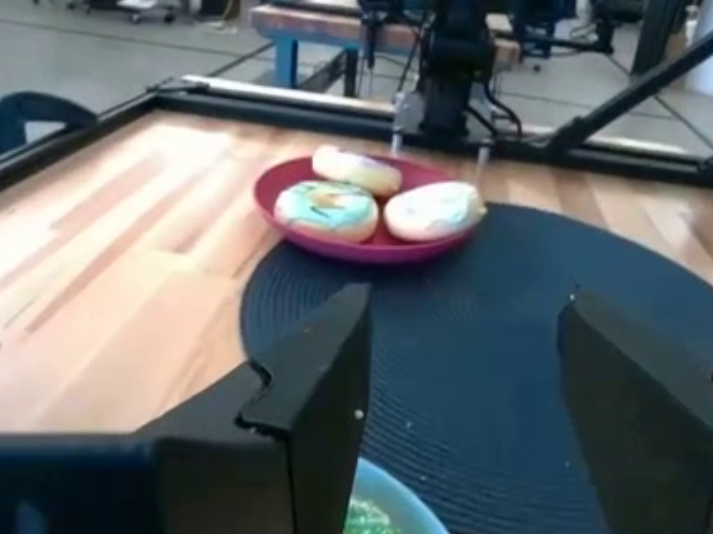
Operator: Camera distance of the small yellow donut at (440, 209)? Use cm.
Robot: ~49.9 cm
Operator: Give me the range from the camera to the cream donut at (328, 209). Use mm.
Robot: ~494 mm
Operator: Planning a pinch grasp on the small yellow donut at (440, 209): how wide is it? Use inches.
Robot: ~3.3 in
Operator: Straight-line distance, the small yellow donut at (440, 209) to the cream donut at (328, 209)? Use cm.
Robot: ~9.2 cm
